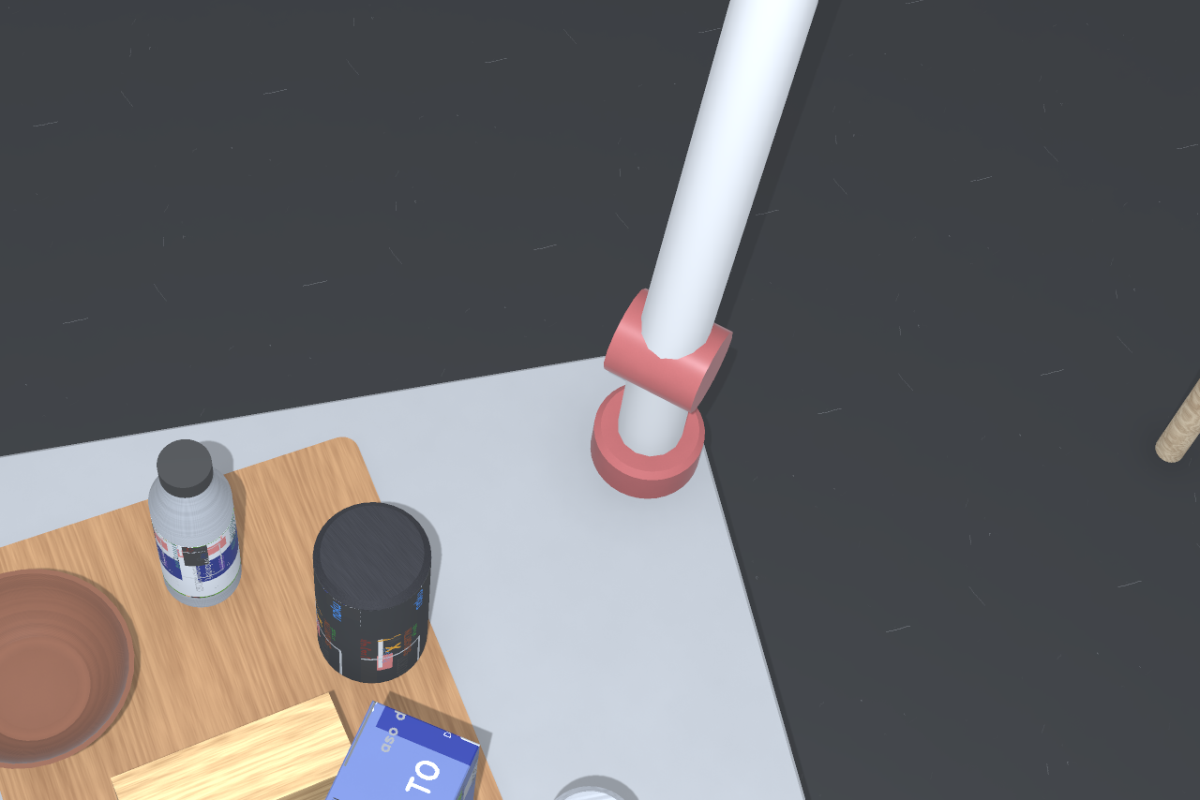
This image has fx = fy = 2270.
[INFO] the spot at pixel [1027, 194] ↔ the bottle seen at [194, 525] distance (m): 1.2
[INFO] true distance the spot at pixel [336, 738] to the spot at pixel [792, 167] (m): 1.1
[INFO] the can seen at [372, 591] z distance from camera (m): 1.3
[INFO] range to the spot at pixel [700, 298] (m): 1.3
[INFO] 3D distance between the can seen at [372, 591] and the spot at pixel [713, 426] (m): 0.9
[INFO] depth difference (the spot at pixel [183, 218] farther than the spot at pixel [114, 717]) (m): 0.9
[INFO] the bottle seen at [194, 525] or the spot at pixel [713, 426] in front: bottle seen at [194, 525]
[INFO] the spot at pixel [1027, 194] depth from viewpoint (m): 2.3
